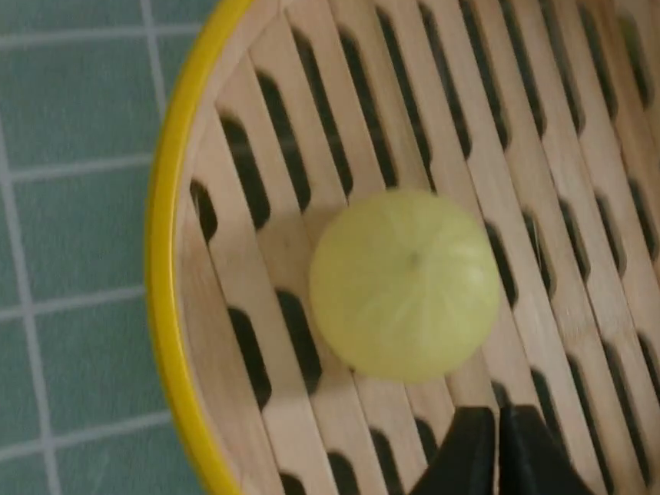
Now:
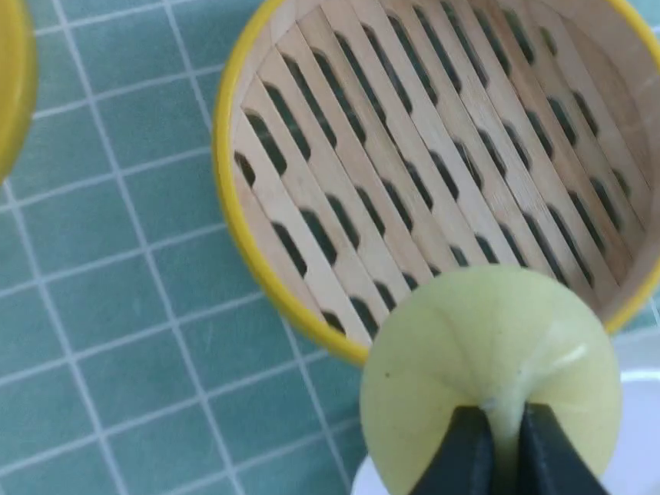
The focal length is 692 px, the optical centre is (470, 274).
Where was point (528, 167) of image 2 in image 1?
[619, 269]
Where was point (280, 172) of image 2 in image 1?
[258, 223]
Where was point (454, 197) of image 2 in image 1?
[510, 301]
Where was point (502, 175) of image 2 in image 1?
[582, 276]
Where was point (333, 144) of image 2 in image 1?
[346, 188]
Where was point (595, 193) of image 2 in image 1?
out of view
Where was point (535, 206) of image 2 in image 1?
[620, 332]
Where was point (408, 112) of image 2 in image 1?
[464, 153]
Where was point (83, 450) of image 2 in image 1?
out of view
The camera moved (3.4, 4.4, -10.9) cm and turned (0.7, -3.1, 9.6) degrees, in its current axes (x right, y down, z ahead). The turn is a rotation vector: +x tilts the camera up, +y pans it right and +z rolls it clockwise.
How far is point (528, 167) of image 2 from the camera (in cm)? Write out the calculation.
Same point in image 1: (619, 269)
Lens distortion: small
Corrected for the turn = (619, 269) rotated by (-0.7, 3.1, -9.6) degrees = (656, 249)
Parallax in x = 656 - 528 = 128 px
Pixels from centre = 656 - 470 = 186 px
Depth = (focal length * move right - pixels from centre * move ahead) / parallax = (692 * 3.4 - 186 * (-10.9)) / 128 = (2352.8 - (-2027.4)) / 128 = 4380.2 / 128 = 34.2 cm
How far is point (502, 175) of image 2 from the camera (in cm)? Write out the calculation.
Same point in image 1: (582, 276)
Lens distortion: small
Corrected for the turn = (582, 276) rotated by (-0.7, 3.1, -9.6) degrees = (620, 262)
Parallax in x = 620 - 502 = 118 px
Pixels from centre = 620 - 470 = 150 px
Depth = (focal length * move right - pixels from centre * move ahead) / parallax = (692 * 3.4 - 150 * (-10.9)) / 118 = (2352.8 - (-1635)) / 118 = 3987.8 / 118 = 33.8 cm
